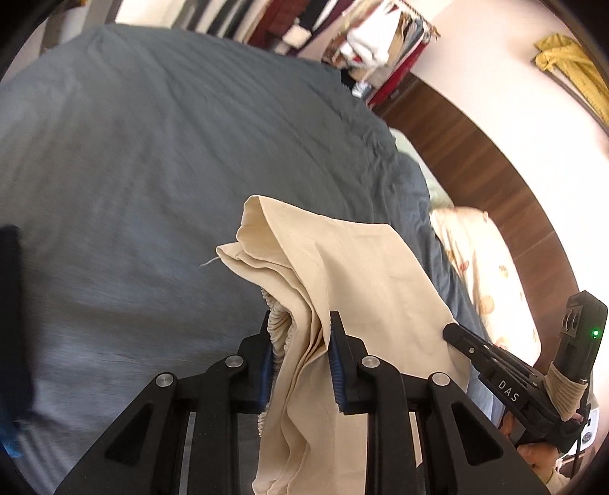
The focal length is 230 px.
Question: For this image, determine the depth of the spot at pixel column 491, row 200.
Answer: 0.741 meters

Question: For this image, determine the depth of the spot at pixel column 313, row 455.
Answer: 0.091 meters

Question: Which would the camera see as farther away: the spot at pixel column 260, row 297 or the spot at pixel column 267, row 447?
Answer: the spot at pixel column 260, row 297

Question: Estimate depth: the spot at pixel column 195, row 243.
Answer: 0.253 meters

